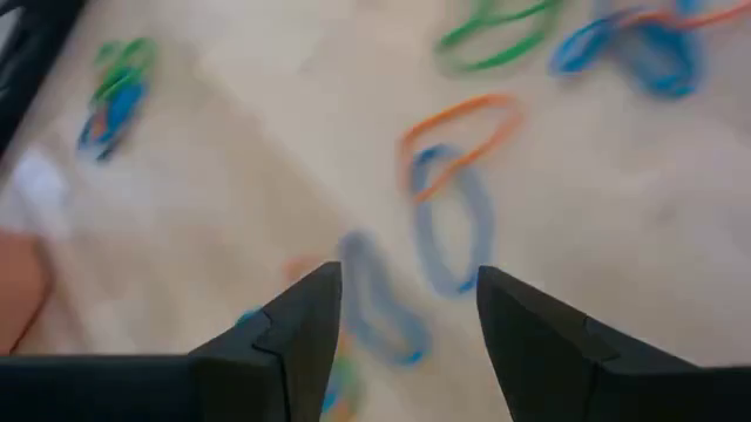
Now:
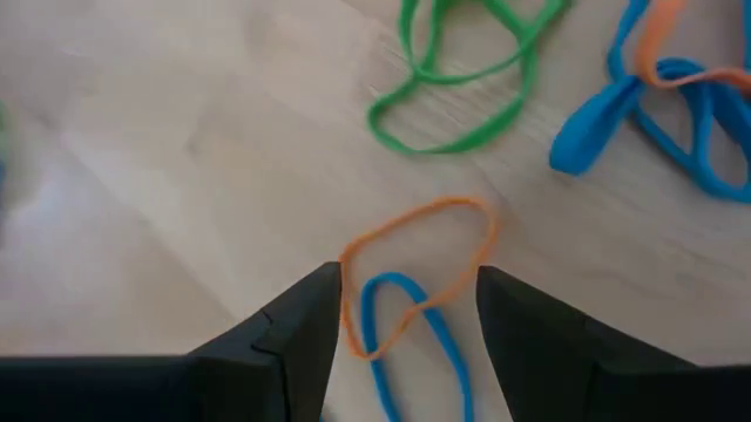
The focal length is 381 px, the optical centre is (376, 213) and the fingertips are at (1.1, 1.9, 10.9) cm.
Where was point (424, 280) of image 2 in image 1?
[461, 147]
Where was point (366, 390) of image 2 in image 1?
[409, 232]
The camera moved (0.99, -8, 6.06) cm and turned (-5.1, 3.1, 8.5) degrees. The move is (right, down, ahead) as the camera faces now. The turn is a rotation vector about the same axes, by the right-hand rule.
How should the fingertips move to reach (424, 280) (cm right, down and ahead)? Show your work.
Match in image 1: (461, 147)
Lens distortion: small
Corrected for the turn = (461, 147) rotated by (5.1, -3.1, -8.5) degrees = (428, 102)
Disparity in y = 102 − 280 = -178 px
Pixels from centre = 102 − 213 = -111 px
Depth = (focal length × move down − pixels from centre × move ahead) / disparity = (381 × (-8) − (-111) × 6.06) / (-178) = (-3048 − (-672.66)) / (-178) = -2375.34 / (-178) = 13.3 cm
Right of the camera = (x − centre x) × depth / focal length = (424 − 376) × 13.3 / 381 = 1.7 cm
Down from the camera = (y − centre y) × depth / focal length = (280 − 213) × 13.3 / 381 = 2.3 cm
From the fingertips = (right, down, depth) − fingertips = (1.7, 2.3, 13.3) − (1.1, 1.9, 10.9) = (0.6, 0.4, 2.4) cm
Between the fingers? no
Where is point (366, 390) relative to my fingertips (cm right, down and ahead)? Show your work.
Match in image 1: (409, 232)
Lens distortion: small
Corrected for the turn = (409, 232) rotated by (5.1, -3.1, -8.5) degrees = (388, 195)
Disparity in y = 195 − 390 = -195 px
Pixels from centre = 195 − 213 = -18 px
Depth = (focal length × move down − pixels from centre × move ahead) / disparity = (381 × (-8) − (-18) × 6.06) / (-195) = (-3048 − (-109.08)) / (-195) = -2938.92 / (-195) = 15.1 cm
Right of the camera = (x − centre x) × depth / focal length = (366 − 376) × 15.1 / 381 = -0.4 cm
Down from the camera = (y − centre y) × depth / focal length = (390 − 213) × 15.1 / 381 = 7.0 cm
From the fingertips = (right, down, depth) − fingertips = (-0.4, 7.0, 15.1) − (1.1, 1.9, 10.9) = (-1.5, 5.1, 4.2) cm
Between the fingers? no
